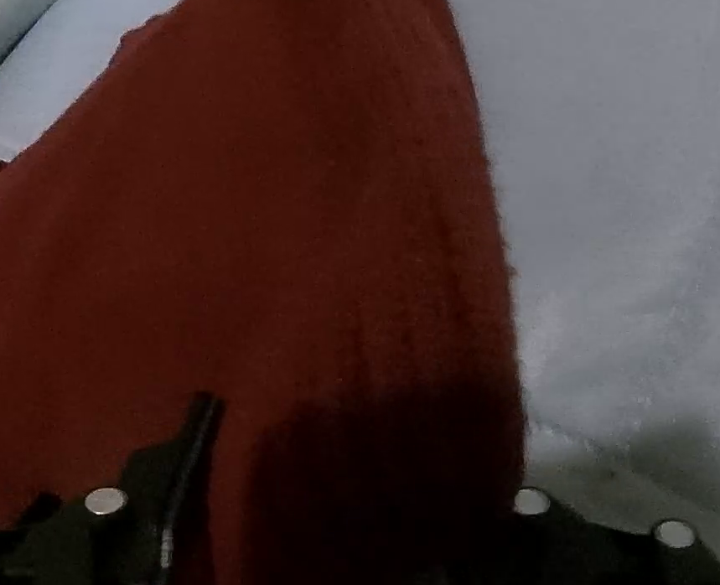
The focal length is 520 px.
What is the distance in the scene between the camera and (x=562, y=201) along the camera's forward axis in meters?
0.121

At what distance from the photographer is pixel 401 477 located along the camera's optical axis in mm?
97

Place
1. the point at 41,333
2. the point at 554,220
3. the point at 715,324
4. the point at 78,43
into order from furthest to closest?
the point at 78,43, the point at 41,333, the point at 554,220, the point at 715,324

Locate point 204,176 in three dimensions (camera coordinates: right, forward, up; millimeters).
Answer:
(-49, 156, 37)

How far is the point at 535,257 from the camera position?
0.120m

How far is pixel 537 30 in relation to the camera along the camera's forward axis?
5.47 inches

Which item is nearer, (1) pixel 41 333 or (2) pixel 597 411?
(2) pixel 597 411

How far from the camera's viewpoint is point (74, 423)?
0.156m

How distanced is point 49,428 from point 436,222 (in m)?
0.153

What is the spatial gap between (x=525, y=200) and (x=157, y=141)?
12.9cm

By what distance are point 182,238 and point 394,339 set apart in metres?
0.081

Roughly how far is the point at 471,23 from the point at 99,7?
0.343 metres

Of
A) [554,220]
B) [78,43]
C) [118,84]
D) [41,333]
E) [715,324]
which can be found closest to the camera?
[715,324]

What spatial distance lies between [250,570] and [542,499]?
0.067 m

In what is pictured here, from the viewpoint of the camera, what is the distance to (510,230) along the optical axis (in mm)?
126

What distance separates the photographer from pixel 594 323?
0.109 m

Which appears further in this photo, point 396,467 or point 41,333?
point 41,333

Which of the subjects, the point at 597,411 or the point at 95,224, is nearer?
the point at 597,411

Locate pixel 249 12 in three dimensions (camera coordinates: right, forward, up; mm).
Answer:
(-38, 162, 100)

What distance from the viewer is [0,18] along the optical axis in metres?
0.427

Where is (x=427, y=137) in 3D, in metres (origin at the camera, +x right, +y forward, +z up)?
(0.016, 0.117, 0.036)

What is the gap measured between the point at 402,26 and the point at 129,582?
0.461ft

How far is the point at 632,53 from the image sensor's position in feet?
0.400
